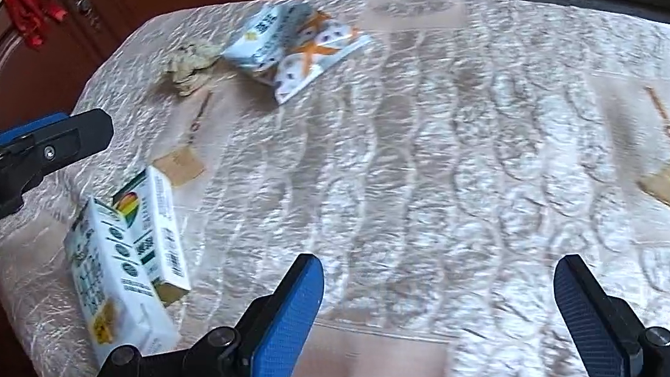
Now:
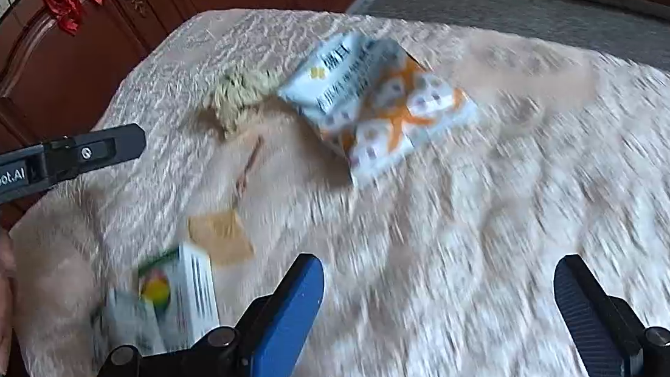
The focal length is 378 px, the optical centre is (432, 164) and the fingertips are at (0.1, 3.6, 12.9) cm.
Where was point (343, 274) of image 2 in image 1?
[273, 166]
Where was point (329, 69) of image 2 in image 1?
[260, 33]
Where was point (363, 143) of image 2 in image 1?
[283, 70]
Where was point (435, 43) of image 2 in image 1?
[343, 6]
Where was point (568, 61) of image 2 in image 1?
[447, 3]
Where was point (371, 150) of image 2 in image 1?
[290, 74]
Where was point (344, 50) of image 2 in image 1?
[271, 18]
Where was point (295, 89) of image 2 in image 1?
[235, 49]
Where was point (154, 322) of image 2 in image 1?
[127, 232]
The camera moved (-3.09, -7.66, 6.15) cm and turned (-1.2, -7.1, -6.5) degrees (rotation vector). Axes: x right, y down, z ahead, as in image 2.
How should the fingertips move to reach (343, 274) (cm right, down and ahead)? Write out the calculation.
In image 1: (273, 166)
Lens distortion: small
Corrected for the turn = (273, 166) rotated by (1.2, 7.1, 6.5) degrees = (327, 143)
Disparity in y = 143 - 274 = -131 px
Pixels from centre = 143 - 164 = -21 px
Depth = (focal length · move down - pixels from centre · move ahead) / disparity = (378 · (-7.66) - (-21) · 6.15) / (-131) = (-2895.48 - (-129.15)) / (-131) = -2766.33 / (-131) = 21.1 cm
Right of the camera ≈ -5.2 cm
Down from the camera ≈ 6.5 cm
From the fingertips = (right, down, depth) - fingertips = (-5.2, 6.5, 21.1) - (0.1, 3.6, 12.9) = (-5.3, 2.9, 8.2) cm
If I closed now, would that point be between the fingertips? no
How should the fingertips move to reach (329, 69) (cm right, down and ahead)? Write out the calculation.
In image 1: (260, 33)
Lens distortion: too large to triangulate
Depth ≈ 27.5 cm
Right of the camera ≈ -7.9 cm
Down from the camera ≈ -7.3 cm
From the fingertips = (right, down, depth) - fingertips = (-7.9, -7.3, 27.5) - (0.1, 3.6, 12.9) = (-8.0, -10.9, 14.6) cm
If I closed now, would that point be between the fingertips? no
